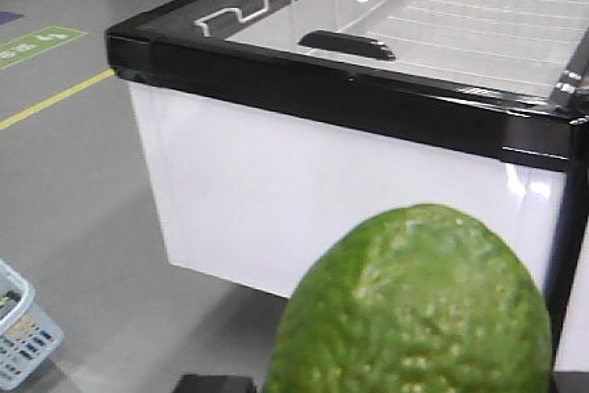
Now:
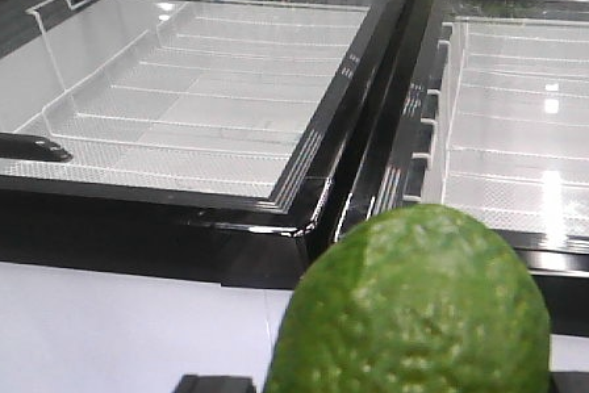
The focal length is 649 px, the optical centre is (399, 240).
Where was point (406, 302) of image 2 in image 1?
moved
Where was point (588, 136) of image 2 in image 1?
out of view
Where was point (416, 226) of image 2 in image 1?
moved
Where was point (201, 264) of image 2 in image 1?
[486, 144]
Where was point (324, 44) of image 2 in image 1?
[570, 2]
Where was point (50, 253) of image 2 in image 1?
[374, 123]
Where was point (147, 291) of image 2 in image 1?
[432, 165]
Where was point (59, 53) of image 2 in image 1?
out of view
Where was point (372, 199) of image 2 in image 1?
out of view
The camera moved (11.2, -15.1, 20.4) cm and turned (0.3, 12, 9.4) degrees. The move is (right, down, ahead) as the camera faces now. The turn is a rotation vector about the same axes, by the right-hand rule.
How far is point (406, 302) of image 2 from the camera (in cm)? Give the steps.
In image 1: it moved, so can't triangulate
Depth ~ 10.3 cm
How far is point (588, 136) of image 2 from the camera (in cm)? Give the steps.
In image 1: out of view, so can't triangulate
Depth ~ 84.0 cm
